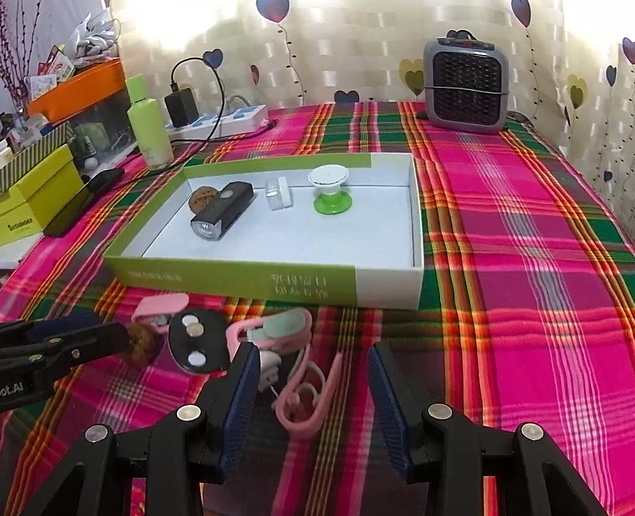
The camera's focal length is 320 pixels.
The distance between the lens and the pink looped strap at [307, 392] is 6in.
Depth comparison of point [506, 126] and point [486, 325]: the farther is point [506, 126].
Point [114, 96] sits 21in from the camera.
Comparing point [532, 327] with point [120, 31], the object at greater depth is point [120, 31].
Point [394, 345] is at a depth of 7in.
